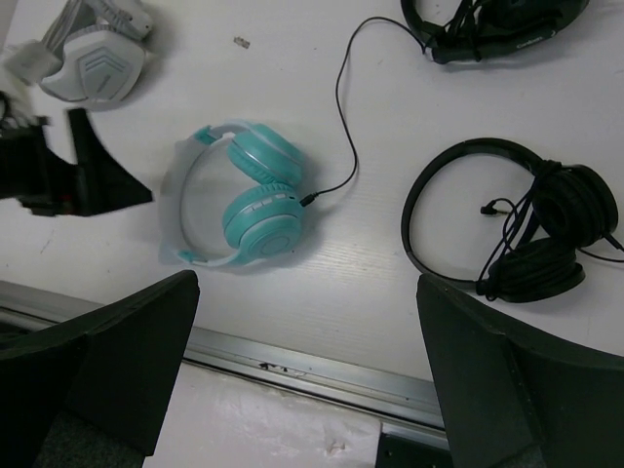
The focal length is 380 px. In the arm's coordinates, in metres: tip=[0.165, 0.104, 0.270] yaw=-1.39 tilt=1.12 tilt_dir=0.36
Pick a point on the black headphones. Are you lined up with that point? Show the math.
Black headphones: at (570, 199)
Where the gripper would land if lowered vertically: (408, 301)
Gap right in the picture ≈ 0.139 m
Gap up in the picture ≈ 0.074 m
Picture right, in the arm's axes = (cos(yaw), sin(yaw)) = (cos(-1.39), sin(-1.39)) = (0.180, -0.984)
Picture up, in the arm's axes = (-sin(yaw), cos(yaw)) = (0.984, 0.180)
Move = gap right * picture right + gap up * picture up = 0.139 * (0.180, -0.984) + 0.074 * (0.984, 0.180) = (0.098, -0.123) m
Goal = tip + move = (0.165, 0.104) + (0.098, -0.123) = (0.263, -0.019) m
Distance to move = sqrt(0.098^2 + (-0.123)^2) = 0.157 m
Lined up (within 0.02 m)? 0.157 >= 0.02, so no
